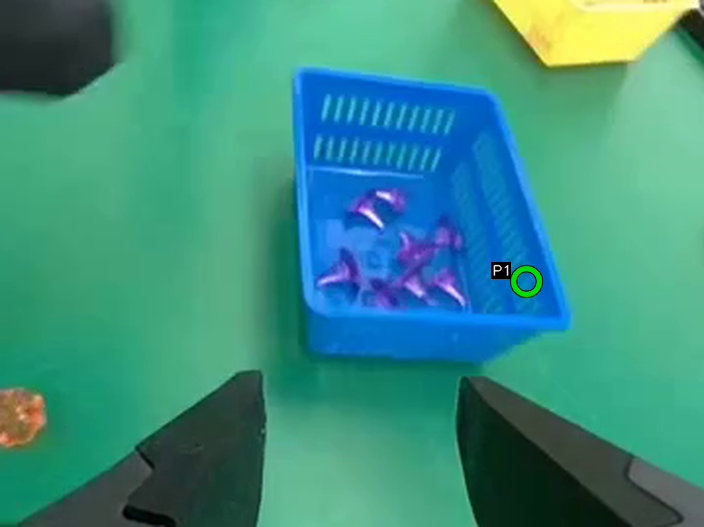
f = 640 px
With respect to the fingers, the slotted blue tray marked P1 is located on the right.
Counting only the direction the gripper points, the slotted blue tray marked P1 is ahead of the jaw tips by 178 mm.
